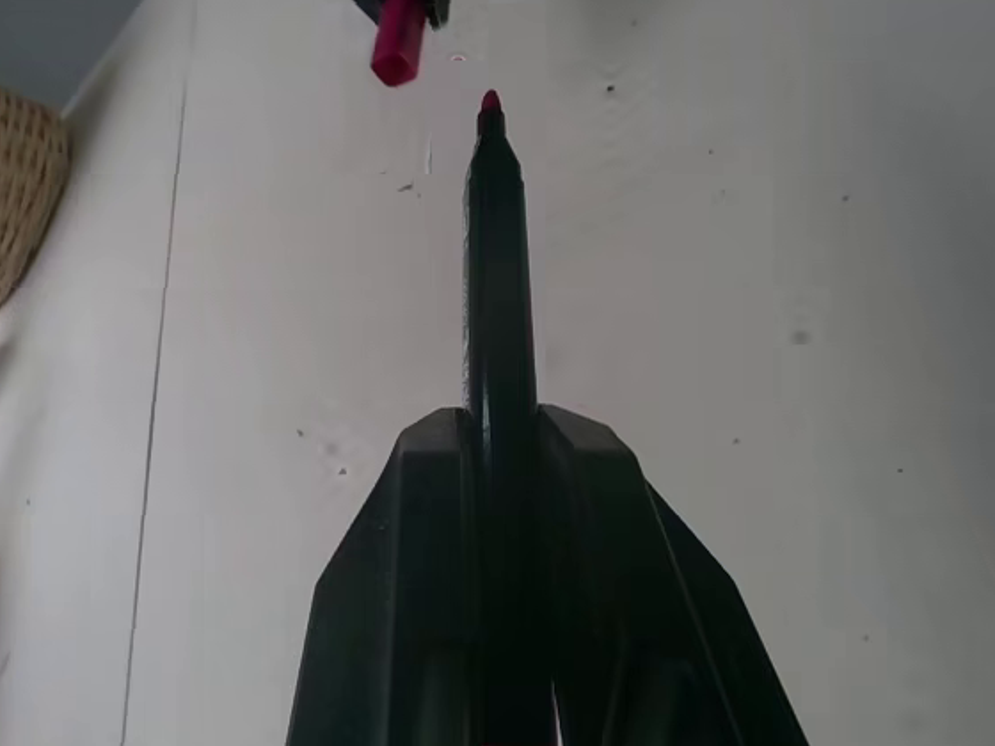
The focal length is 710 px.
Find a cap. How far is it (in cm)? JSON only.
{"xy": [395, 36], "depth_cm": 17.5}
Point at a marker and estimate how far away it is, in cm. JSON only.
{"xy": [496, 304], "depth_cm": 9.6}
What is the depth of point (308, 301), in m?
0.221
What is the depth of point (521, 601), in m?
0.078
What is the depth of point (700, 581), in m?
0.065
